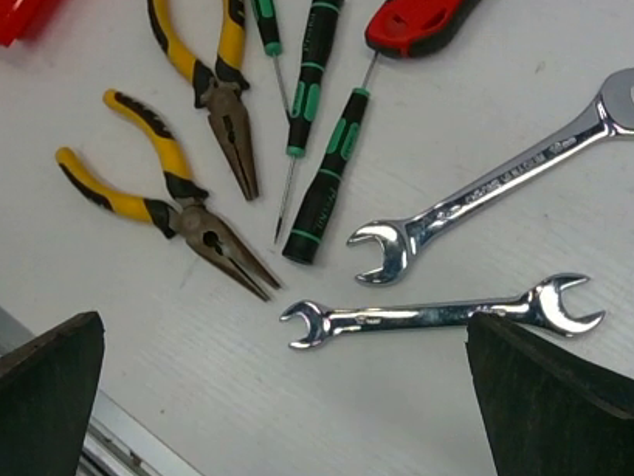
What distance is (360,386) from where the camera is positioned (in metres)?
0.297

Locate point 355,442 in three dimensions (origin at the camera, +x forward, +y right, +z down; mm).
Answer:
(292, 18, 98)

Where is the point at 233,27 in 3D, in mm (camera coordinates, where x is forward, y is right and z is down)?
(347, -48, -121)

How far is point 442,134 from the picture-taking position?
0.314 meters

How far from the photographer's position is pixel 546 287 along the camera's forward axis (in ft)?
0.932

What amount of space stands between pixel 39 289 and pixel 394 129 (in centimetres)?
22.8

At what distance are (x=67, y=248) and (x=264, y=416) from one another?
0.516 ft

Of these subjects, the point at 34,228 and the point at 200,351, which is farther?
the point at 34,228

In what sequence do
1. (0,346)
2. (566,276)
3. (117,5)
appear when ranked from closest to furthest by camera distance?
(566,276), (0,346), (117,5)

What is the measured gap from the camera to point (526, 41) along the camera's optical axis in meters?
0.314

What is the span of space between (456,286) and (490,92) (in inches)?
3.96

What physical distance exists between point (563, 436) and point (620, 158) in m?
0.226

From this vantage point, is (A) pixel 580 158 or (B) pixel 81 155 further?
(B) pixel 81 155

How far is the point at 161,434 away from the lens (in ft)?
1.044

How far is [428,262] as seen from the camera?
301mm

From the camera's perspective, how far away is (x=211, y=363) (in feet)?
1.049

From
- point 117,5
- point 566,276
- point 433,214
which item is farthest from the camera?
point 117,5

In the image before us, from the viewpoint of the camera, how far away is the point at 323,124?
1.092 feet

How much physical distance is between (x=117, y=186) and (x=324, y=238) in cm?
13.3

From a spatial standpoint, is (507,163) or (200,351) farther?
(200,351)

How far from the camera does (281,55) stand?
1.146 ft

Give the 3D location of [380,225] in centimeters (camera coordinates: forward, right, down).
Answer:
(31.0, 3.2, -0.6)

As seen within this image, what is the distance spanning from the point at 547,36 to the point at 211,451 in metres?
0.272
